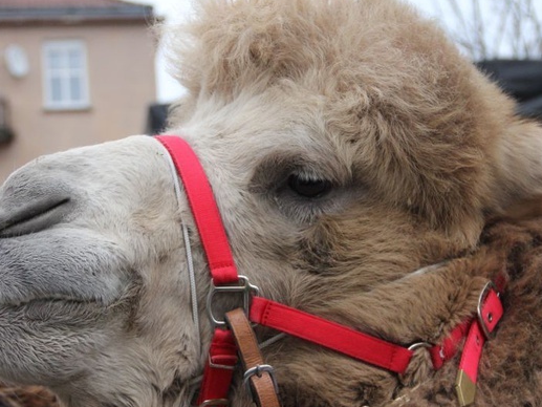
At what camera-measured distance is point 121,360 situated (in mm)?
1858

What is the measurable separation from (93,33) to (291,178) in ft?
83.3

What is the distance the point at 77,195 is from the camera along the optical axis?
72.6 inches

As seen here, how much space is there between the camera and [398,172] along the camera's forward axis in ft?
6.72

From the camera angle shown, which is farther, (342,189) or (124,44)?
(124,44)

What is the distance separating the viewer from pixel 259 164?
2.03 metres

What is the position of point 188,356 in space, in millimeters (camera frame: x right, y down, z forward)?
(-205, 377, 1900)

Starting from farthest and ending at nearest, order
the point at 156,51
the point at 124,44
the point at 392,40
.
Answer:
the point at 124,44, the point at 156,51, the point at 392,40

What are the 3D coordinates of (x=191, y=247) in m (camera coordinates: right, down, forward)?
(-0.20, 0.11, 1.95)

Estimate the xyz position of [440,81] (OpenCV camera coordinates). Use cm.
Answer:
(46, -33, 209)

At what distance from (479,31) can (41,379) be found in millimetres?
15628

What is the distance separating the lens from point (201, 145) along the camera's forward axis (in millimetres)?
2111

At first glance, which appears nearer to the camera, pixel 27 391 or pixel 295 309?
pixel 295 309

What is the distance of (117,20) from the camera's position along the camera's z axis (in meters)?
25.6

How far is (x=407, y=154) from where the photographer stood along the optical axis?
205 centimetres

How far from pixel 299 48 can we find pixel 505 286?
2.82 feet

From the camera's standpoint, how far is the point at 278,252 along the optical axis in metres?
2.00

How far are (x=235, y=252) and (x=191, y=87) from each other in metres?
0.70

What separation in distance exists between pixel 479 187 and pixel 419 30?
0.48 metres

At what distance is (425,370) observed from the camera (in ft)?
6.32

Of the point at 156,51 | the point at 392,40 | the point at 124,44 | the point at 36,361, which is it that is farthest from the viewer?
the point at 124,44

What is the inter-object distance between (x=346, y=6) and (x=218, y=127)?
52cm

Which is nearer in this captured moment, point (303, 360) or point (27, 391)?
point (303, 360)
